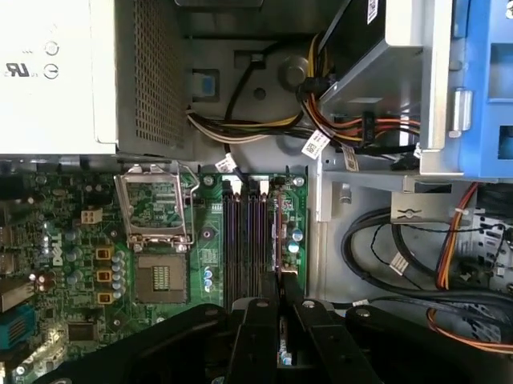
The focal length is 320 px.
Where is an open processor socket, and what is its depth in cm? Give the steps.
Position in the image: (156, 275)
Edge pixels: (135, 278), (186, 278)
Apparent span = 186 - 135 = 51 px
Physical span ≈ 4.1 cm
Distance = focal length * physical span / apparent span = 320 * 4.1 / 51 = 25.7 cm
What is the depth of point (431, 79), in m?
0.10
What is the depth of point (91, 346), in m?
0.26
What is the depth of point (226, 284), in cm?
25.6
